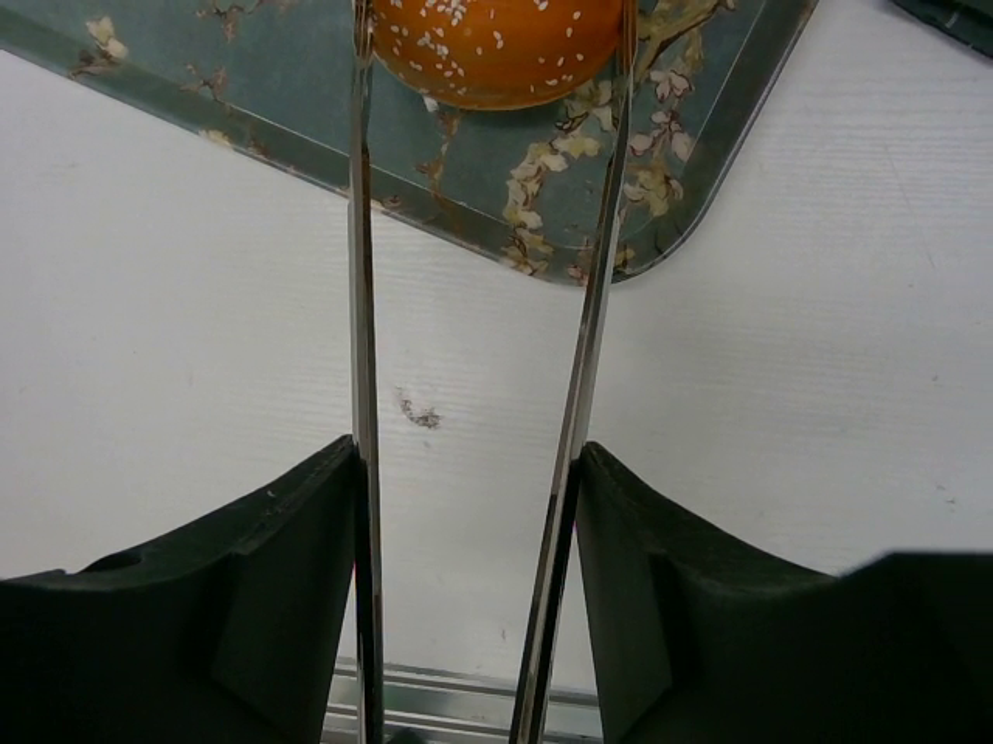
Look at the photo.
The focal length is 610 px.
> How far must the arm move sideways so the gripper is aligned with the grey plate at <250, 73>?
3.2 inches left, approximately.
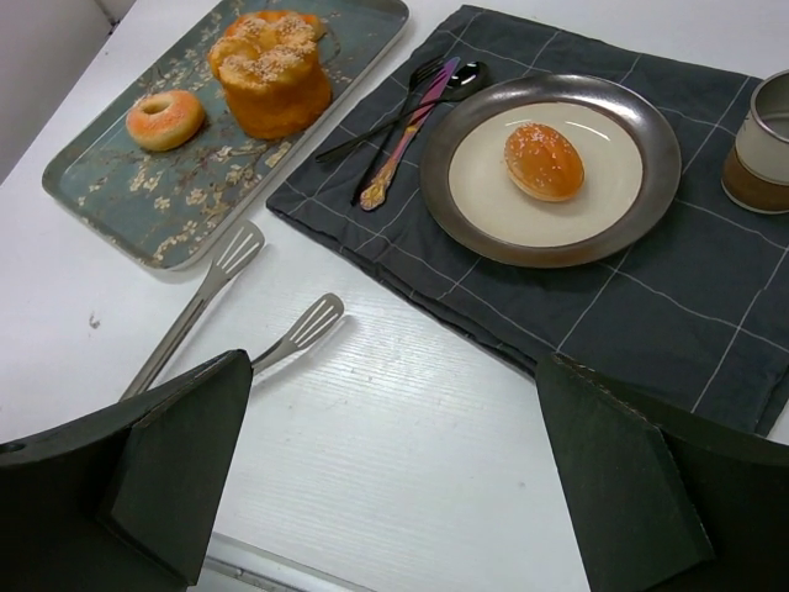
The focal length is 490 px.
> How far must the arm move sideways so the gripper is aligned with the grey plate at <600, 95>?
7.7 inches right, approximately.
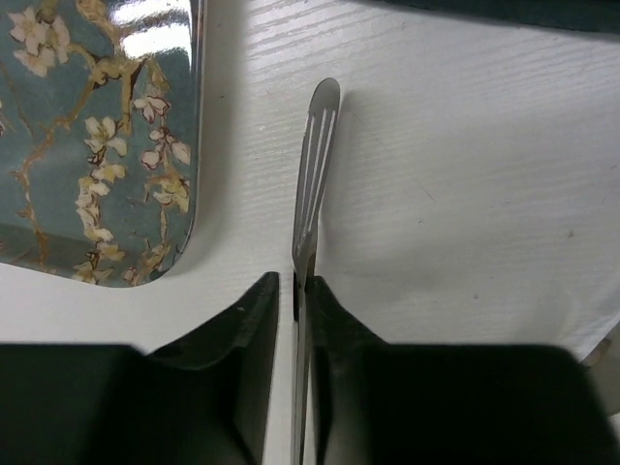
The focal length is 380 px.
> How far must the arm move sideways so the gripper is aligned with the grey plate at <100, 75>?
2.9 inches left, approximately.
